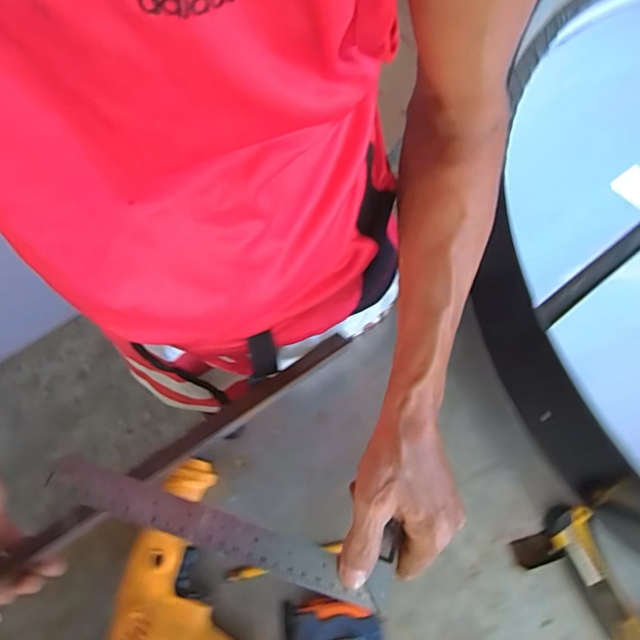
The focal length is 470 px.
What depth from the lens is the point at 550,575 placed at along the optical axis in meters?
0.46

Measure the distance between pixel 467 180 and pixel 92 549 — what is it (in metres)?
0.51

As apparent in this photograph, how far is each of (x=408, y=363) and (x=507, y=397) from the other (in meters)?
0.24

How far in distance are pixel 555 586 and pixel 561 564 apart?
0.02m

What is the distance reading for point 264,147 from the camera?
25.3cm

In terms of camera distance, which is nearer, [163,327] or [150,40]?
[150,40]

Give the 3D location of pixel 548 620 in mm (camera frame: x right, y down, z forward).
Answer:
(225, 296, 445)

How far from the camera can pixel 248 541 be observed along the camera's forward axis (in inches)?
12.92

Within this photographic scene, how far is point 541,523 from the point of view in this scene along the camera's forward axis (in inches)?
18.56

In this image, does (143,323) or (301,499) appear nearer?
(143,323)

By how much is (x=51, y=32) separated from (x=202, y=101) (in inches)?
2.22

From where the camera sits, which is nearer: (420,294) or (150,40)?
(150,40)

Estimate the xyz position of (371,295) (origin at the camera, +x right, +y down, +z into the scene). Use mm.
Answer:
(49, -23, 446)

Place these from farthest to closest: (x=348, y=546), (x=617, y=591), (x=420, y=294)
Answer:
(x=617, y=591)
(x=420, y=294)
(x=348, y=546)

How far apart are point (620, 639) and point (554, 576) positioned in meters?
0.08

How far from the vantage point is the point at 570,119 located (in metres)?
1.35

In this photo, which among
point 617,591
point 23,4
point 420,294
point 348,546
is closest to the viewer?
point 23,4

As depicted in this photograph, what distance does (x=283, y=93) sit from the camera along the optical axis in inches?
8.62

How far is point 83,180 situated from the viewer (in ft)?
0.79

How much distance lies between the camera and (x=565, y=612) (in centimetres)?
44.5

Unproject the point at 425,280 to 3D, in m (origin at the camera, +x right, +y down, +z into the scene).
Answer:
(0.078, -0.029, 0.349)

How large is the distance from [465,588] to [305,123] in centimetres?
45.8

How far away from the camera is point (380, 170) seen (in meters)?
0.38
